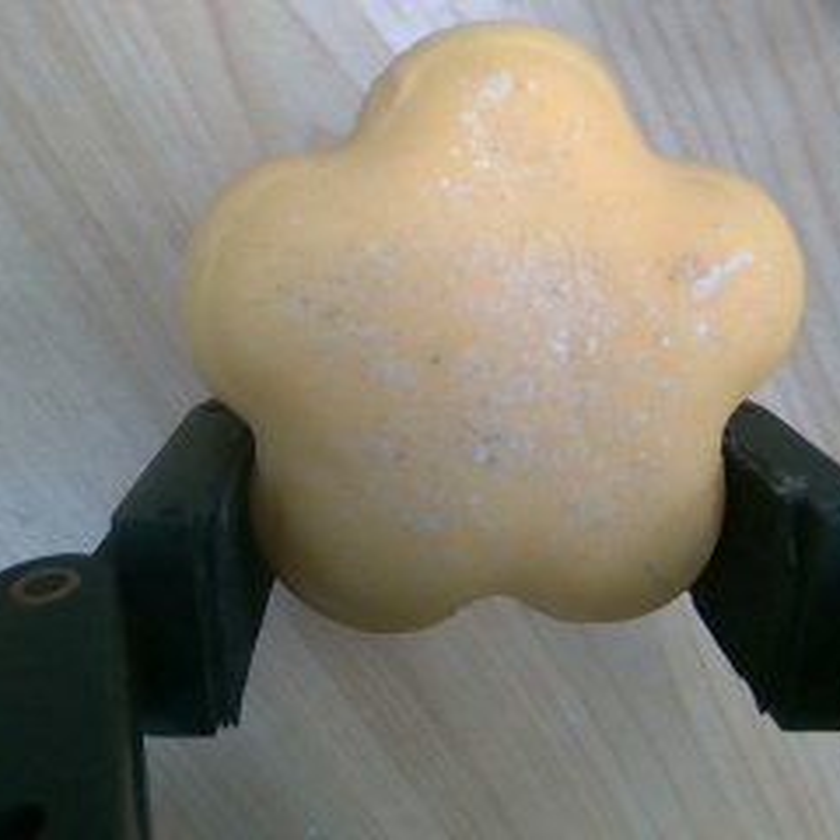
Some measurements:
Operator: Range to the flower-shaped yellow soap at 495,292? I need it in m. Tell me briefly.
Robot: 0.068 meters, roughly.
Operator: Determine whether the flower-shaped yellow soap at 495,292 is narrower than 0.04 meters. Return a boolean.
Robot: false
